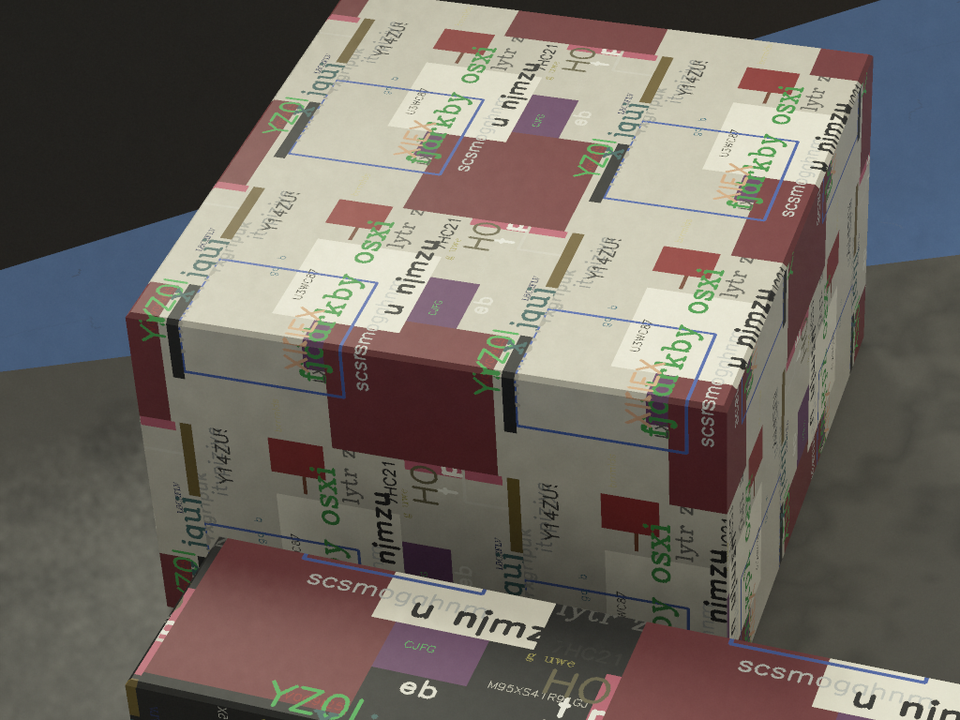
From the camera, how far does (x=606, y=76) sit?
605 mm

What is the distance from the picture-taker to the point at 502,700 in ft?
1.655

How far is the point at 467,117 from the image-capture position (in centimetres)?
59.6

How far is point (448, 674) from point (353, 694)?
0.016m

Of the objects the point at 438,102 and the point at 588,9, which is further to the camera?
the point at 588,9

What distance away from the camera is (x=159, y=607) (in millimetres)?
593

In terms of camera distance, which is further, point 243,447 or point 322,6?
point 322,6

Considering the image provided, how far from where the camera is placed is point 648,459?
53.3 cm

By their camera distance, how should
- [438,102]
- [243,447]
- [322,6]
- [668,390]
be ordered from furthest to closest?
[322,6] > [438,102] > [243,447] > [668,390]

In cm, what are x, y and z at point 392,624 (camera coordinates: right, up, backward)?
(-1.5, -4.4, -52.0)

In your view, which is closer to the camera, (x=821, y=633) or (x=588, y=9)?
(x=821, y=633)

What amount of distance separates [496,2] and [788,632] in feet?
1.273

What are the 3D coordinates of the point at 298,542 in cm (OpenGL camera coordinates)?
(-3.3, -3.4, -57.1)

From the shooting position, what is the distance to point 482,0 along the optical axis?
0.927 meters

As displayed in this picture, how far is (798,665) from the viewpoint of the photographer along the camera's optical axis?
50.8 cm

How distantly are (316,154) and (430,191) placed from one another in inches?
1.03

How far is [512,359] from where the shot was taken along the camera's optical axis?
0.534 meters

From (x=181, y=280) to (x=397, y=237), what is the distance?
4.0 centimetres

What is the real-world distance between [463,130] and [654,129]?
0.036 metres

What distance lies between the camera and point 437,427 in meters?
0.543

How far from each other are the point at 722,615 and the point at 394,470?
64 mm

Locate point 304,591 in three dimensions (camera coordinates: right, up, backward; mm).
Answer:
(-30, -39, -528)

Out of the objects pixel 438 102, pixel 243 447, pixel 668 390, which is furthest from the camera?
pixel 438 102
